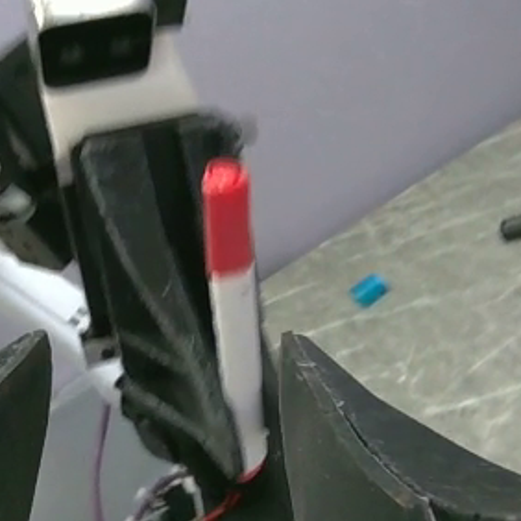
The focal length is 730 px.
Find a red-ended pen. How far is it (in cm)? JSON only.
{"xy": [224, 180], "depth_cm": 18.7}
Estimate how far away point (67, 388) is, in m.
0.915
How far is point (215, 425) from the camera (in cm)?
23.5
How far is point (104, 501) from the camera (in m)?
0.734
